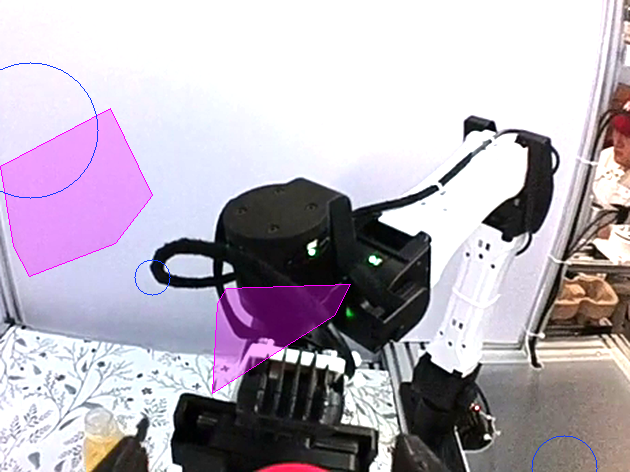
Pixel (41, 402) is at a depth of 59.8 centimeters.
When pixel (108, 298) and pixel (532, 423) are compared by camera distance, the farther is pixel (108, 298).
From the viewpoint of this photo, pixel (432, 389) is 57.9 centimeters away.
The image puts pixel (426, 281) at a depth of 32.5 centimeters.
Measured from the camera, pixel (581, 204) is 71.7 centimeters away.
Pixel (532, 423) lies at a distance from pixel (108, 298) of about 76.6 centimeters.
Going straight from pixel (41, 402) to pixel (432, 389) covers 57.0 centimeters.
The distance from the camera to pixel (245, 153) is 69.0 centimeters.
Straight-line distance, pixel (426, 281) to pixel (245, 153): 43.7 centimeters.
